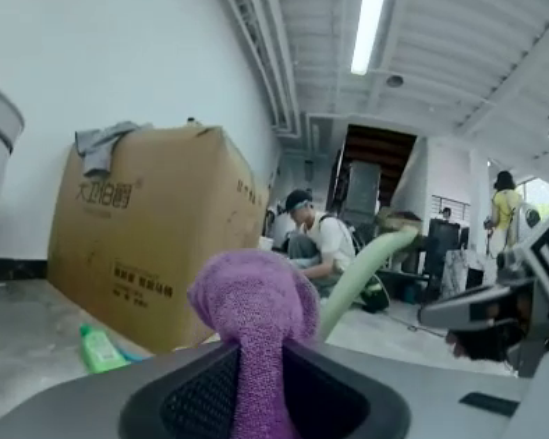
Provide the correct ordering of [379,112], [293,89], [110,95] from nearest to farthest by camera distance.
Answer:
[110,95] → [293,89] → [379,112]

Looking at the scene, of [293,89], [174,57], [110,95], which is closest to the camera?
[110,95]

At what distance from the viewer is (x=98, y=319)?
1.664 feet

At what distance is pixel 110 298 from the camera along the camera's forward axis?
1.669 feet

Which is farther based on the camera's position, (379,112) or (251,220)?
(379,112)

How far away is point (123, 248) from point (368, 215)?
126.56 inches

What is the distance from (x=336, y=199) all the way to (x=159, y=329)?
3989mm

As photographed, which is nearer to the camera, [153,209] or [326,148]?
[153,209]

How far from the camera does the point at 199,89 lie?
5.050ft

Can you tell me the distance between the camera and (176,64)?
1.21m

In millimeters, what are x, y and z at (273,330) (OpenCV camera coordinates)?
(0, 53, 92)

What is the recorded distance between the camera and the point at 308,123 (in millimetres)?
3595

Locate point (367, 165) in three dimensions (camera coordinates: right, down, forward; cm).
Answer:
(151.5, -90.1, 329.6)

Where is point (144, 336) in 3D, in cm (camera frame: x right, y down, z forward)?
(-36.5, 32.7, 47.3)

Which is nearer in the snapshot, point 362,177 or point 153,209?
point 153,209

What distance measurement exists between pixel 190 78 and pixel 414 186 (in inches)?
148.55

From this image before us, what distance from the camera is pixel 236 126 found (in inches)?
90.63

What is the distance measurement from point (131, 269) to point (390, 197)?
4.96m

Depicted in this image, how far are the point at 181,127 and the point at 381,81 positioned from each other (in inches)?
115.45

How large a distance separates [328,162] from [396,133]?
1728mm

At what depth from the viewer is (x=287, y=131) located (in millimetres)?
3874

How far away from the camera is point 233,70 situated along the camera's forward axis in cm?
198.7

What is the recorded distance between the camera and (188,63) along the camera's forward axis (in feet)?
4.37
